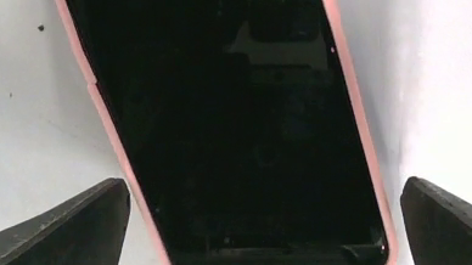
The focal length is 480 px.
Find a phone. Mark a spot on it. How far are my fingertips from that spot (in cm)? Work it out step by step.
Where the fingertips would meet: at (261, 181), depth ≈ 14.9 cm
Phone: at (215, 61), depth ≈ 14.1 cm
Forward = object depth − fingertip depth = 14.1 − 14.9 = -0.8 cm
Right of the fingertips ≈ -1.3 cm
Down from the fingertips ≈ -3.6 cm
Distance = √(forward² + right² + down²) = √((-0.8)² + (-1.3)² + (-3.6)²) = 3.9 cm
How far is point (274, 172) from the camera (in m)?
0.149
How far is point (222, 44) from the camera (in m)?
0.140
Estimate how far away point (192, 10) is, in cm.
13.8
